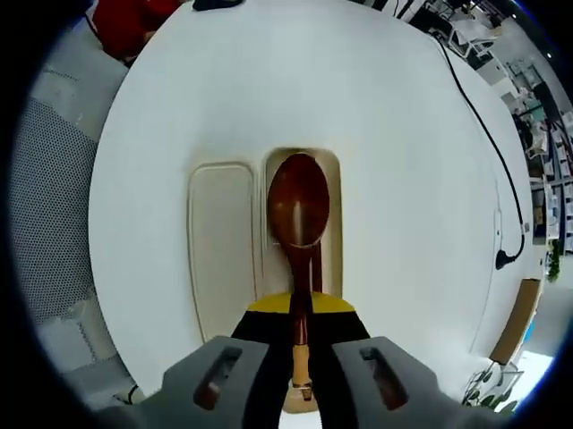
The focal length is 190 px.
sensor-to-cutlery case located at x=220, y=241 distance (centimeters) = 13.1
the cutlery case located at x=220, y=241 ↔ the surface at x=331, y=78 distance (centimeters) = 18.6
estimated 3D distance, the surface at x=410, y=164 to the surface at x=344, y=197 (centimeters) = 8.5
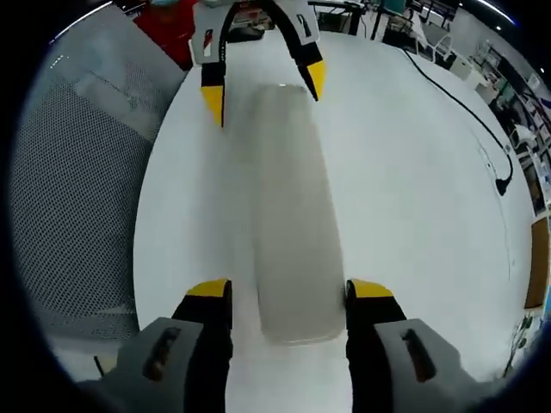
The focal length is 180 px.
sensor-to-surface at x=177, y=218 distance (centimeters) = 14.9
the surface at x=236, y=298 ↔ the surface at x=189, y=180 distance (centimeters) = 11.9
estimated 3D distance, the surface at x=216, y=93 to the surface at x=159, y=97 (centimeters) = 18.3
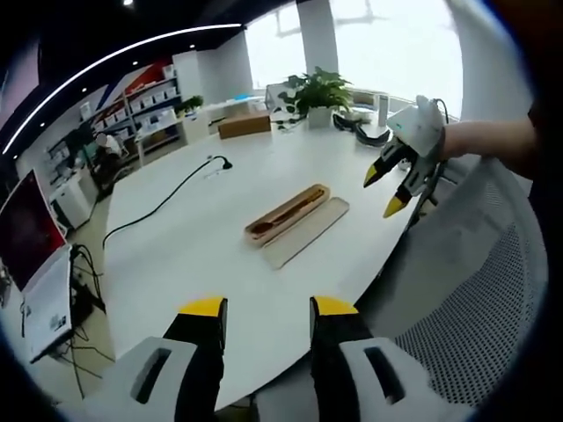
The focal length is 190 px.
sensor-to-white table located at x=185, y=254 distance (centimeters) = 37.9
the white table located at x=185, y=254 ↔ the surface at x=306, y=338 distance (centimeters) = 30.5
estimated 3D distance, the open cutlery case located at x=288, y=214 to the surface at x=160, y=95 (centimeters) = 569.6
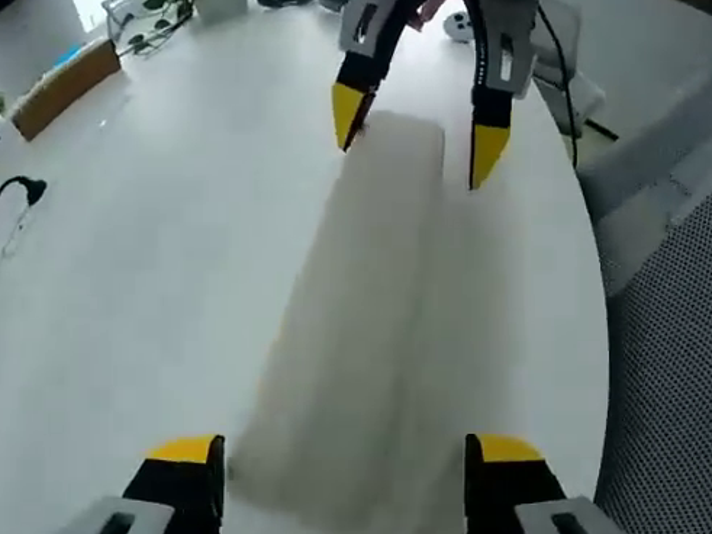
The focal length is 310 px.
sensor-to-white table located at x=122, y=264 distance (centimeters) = 17.0
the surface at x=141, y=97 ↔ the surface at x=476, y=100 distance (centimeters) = 44.2
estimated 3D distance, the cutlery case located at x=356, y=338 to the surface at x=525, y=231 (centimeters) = 13.5
